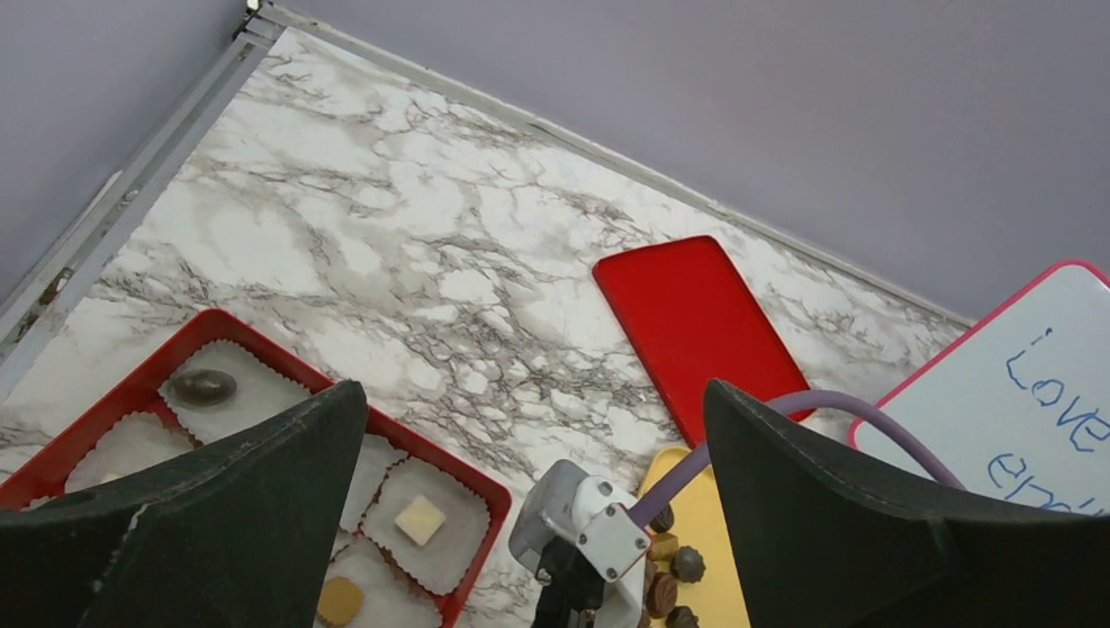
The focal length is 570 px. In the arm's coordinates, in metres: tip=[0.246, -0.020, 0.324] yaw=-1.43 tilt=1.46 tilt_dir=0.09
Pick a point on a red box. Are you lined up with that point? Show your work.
Red box: pixel (39, 476)
Going straight down, the gripper lands at: (364, 571)
Gap right in the image ≈ -0.186 m
Gap up in the image ≈ 0.034 m
Image right, in the arm's axes = (cos(yaw), sin(yaw)) = (cos(-1.43), sin(-1.43)) = (0.140, -0.990)
Image up, in the arm's axes = (-sin(yaw), cos(yaw)) = (0.990, 0.140)
Move = gap right × image right + gap up × image up = -0.186 × (0.140, -0.990) + 0.034 × (0.990, 0.140) = (0.008, 0.189) m
Target = tip + move = (0.246, -0.020) + (0.008, 0.189) = (0.254, 0.169) m
Length of the move = √(0.008² + 0.189²) = 0.189 m
Lined up (within 0.02 m)? 0.189 ≥ 0.02, so no
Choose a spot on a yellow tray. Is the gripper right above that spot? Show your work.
Yellow tray: pixel (711, 595)
Going straight down, the gripper lands at: (364, 571)
Gap right in the image ≈ 0.293 m
Gap up in the image ≈ -0.001 m
Image right, in the arm's axes = (cos(yaw), sin(yaw)) = (cos(-1.43), sin(-1.43)) = (0.140, -0.990)
Image up, in the arm's axes = (-sin(yaw), cos(yaw)) = (0.990, 0.140)
Move = gap right × image right + gap up × image up = 0.293 × (0.140, -0.990) + (-0.001) × (0.990, 0.140) = (0.040, -0.290) m
Target = tip + move = (0.246, -0.020) + (0.040, -0.290) = (0.286, -0.310) m
Length of the move = √(0.040² + (-0.290)²) = 0.293 m
Lined up (within 0.02 m)? 0.293 ≥ 0.02, so no
